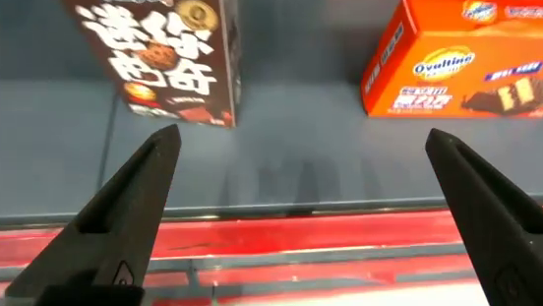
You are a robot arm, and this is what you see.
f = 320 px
**Relative to the spot at pixel <531, 218>, how far back does the orange box at <491, 53> sit in m? Answer in JSON.**
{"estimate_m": 0.129}

**What's the distance from my viewpoint to the brown cookie box at <166, 38> in m? Answer in JSON.**
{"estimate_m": 0.183}

**Would the spot at pixel <317, 169> be farther from the viewpoint than the spot at pixel <47, 267>? Answer in JSON.**
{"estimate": true}

